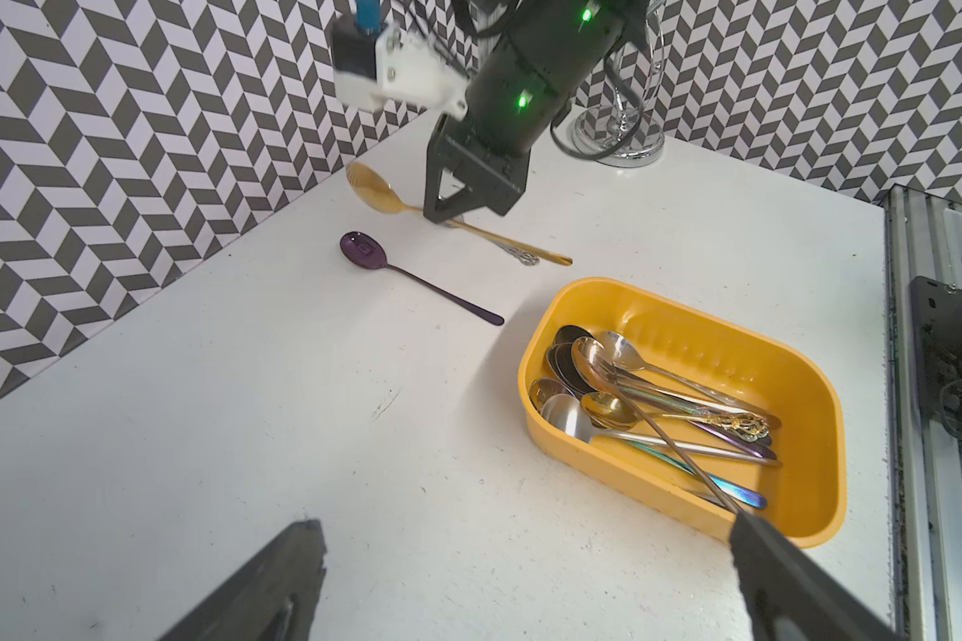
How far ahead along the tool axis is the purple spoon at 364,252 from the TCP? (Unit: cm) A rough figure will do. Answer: about 39 centimeters
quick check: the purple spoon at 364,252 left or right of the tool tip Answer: left
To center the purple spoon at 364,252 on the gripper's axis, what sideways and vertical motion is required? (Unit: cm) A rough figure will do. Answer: 15 centimeters to the left / 11 centimeters down
